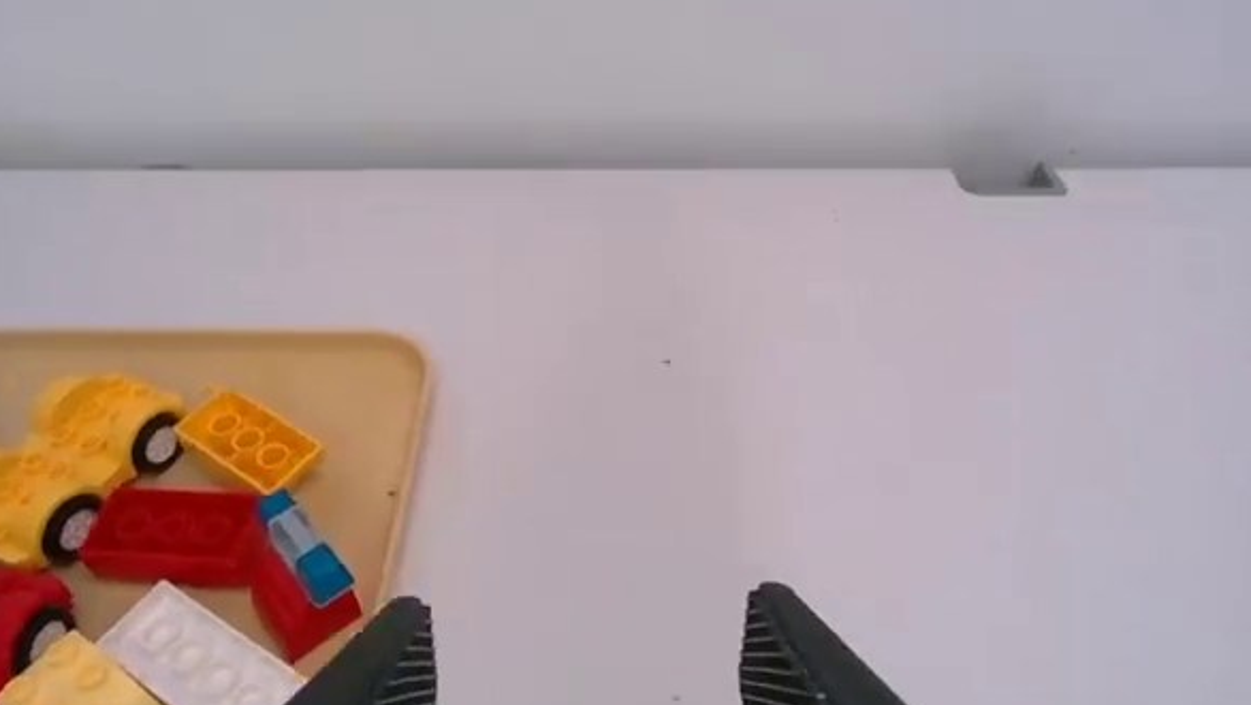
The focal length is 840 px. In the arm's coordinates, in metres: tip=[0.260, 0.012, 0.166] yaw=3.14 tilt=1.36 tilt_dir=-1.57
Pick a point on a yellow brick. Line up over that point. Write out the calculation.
Yellow brick: pixel (71, 703)
Where the gripper would land: below the picture
Offset right in the picture ≈ -0.178 m
Offset up in the picture ≈ 0.088 m
Picture right, in the arm's axes = (cos(yaw), sin(yaw)) = (cos(3.14), sin(3.14)) = (-1.000, 0.002)
Picture up, in the arm's axes = (-sin(yaw), cos(yaw)) = (-0.002, -1.000)
Move = offset right · picture right + offset up · picture up = -0.178 · (-1.000, 0.002) + 0.088 · (-0.002, -1.000) = (0.178, -0.088) m
New position = tip + move = (0.260, 0.012) + (0.178, -0.088) = (0.438, -0.076) m
Length of the move = √(0.178² + (-0.088)²) = 0.199 m
Lined up before the move (within 0.02 m)? 0.199 ≥ 0.02, so no
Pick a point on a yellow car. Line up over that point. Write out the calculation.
Yellow car: pixel (24, 505)
Where the gripper would land: below the picture
Offset right in the picture ≈ -0.230 m
Offset up in the picture ≈ 0.165 m
Picture right, in the arm's axes = (cos(yaw), sin(yaw)) = (cos(3.14), sin(3.14)) = (-1.000, 0.002)
Picture up, in the arm's axes = (-sin(yaw), cos(yaw)) = (-0.002, -1.000)
Move = offset right · picture right + offset up · picture up = -0.230 · (-1.000, 0.002) + 0.165 · (-0.002, -1.000) = (0.230, -0.165) m
New position = tip + move = (0.260, 0.012) + (0.230, -0.165) = (0.490, -0.153) m
Length of the move = √(0.230² + (-0.165)²) = 0.283 m
Lined up before the move (within 0.02 m)? 0.283 ≥ 0.02, so no
